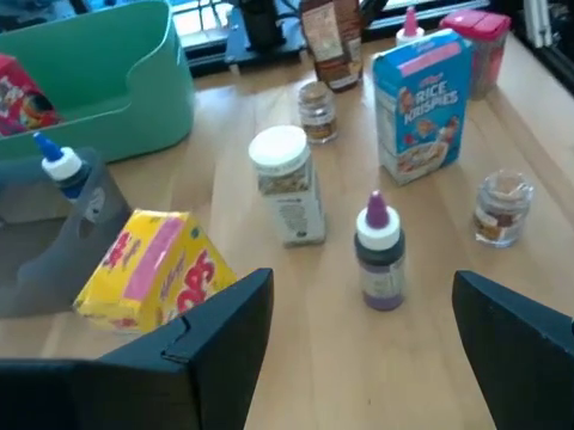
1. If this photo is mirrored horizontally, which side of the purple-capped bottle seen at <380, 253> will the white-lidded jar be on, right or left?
right
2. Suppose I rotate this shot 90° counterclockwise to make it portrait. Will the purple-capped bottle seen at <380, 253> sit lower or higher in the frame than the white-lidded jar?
higher
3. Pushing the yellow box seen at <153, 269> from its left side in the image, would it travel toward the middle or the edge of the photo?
the middle
